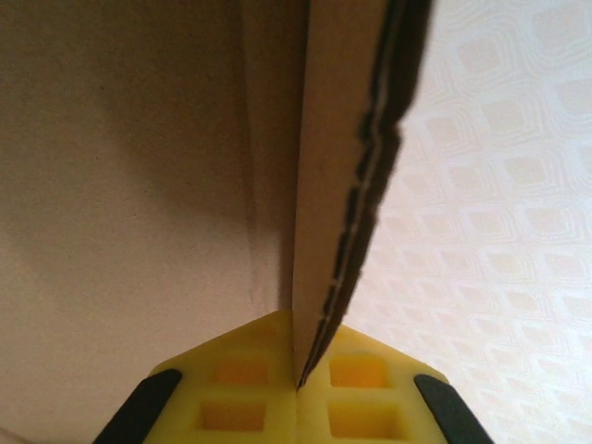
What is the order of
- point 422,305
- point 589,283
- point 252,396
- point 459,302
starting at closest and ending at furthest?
point 252,396, point 589,283, point 459,302, point 422,305

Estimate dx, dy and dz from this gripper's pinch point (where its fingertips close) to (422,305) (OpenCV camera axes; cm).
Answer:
(15.9, 7.7, 35.7)

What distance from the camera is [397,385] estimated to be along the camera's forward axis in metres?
0.061

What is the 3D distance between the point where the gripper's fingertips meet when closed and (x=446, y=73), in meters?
0.258

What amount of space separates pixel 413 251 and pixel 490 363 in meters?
0.178

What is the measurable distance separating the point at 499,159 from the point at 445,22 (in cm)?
11.3

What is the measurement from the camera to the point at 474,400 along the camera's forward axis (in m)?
0.503

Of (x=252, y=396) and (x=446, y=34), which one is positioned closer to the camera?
(x=252, y=396)

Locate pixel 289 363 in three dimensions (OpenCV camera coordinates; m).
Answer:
(-0.001, 0.027, 0.068)

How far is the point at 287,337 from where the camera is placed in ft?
0.256

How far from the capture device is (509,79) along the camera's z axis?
25.3cm

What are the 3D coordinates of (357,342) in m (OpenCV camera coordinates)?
(0.013, 0.026, 0.075)

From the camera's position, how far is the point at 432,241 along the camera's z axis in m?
0.383

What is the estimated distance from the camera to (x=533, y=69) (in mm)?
241

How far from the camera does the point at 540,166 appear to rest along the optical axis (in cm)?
27.3

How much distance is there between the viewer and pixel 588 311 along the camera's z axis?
1.038 feet

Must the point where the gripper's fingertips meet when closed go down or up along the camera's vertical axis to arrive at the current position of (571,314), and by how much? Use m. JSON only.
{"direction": "down", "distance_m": 0.056}

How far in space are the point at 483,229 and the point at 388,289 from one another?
17.1 centimetres

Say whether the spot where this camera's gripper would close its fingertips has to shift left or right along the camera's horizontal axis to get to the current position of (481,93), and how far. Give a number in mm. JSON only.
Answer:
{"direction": "right", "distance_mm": 139}

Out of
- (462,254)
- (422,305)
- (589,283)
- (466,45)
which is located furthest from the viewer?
(422,305)

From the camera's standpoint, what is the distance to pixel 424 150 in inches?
12.86

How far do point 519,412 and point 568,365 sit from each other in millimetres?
132

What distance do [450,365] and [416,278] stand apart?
6.20 inches

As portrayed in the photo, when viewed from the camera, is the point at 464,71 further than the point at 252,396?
Yes

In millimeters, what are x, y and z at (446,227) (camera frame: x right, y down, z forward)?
(151, 7, 360)

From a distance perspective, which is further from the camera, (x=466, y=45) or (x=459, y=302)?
(x=459, y=302)

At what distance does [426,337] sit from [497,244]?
8.00 inches
